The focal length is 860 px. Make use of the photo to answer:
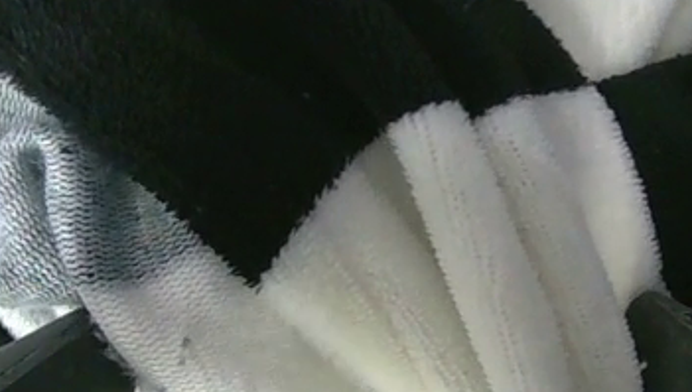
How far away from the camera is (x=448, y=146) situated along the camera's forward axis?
116mm

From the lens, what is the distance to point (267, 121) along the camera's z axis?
0.391 ft

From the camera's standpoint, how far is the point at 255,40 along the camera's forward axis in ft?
0.39

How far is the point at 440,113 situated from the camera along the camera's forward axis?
116mm

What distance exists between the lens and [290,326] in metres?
0.13

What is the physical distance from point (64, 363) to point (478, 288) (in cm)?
5.8

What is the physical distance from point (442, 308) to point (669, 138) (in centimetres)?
4.9

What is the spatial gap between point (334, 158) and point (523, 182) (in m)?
0.03

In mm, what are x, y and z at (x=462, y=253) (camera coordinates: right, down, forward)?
(16, 8, 116)

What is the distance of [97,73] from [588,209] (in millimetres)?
73

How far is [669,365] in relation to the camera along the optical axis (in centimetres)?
12.4

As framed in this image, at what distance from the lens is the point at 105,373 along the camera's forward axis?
5.27 inches

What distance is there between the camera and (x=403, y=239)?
121 mm

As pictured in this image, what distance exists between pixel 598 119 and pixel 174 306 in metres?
0.07

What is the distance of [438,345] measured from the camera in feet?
0.40

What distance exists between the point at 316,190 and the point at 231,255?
15mm

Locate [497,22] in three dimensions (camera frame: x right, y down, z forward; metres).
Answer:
(0.022, -0.025, 0.121)

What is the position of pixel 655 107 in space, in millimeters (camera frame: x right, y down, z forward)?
(51, -15, 138)
